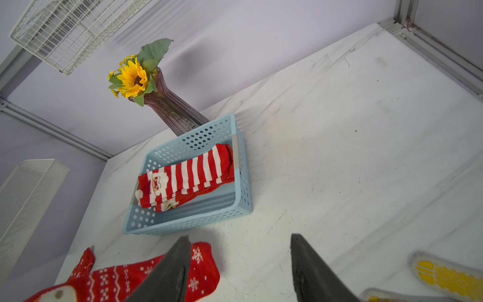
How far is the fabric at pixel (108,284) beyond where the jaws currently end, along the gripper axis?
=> 6.6 cm
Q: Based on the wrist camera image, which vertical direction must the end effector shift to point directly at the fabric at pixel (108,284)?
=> down
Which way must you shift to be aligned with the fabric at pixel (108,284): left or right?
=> left
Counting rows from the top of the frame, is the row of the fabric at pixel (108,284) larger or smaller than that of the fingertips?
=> larger
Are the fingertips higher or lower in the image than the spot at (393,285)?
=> higher
